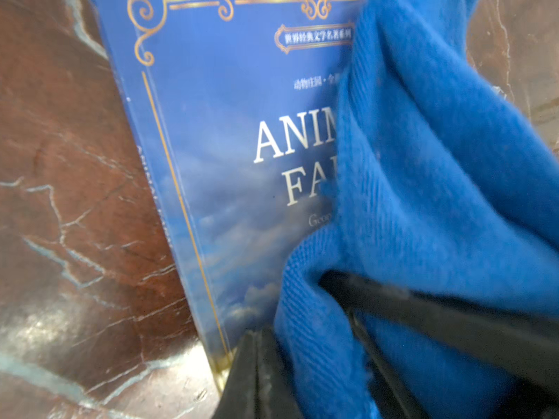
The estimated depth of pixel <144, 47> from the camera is 2.6 in.
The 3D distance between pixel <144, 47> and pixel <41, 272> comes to 3.0 in.
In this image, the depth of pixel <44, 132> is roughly 2.6 in.
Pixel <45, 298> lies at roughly 2.8 in from the camera.
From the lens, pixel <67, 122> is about 2.7 in away.
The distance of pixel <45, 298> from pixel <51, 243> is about 0.7 in.
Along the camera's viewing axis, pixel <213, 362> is 3.5 in out.
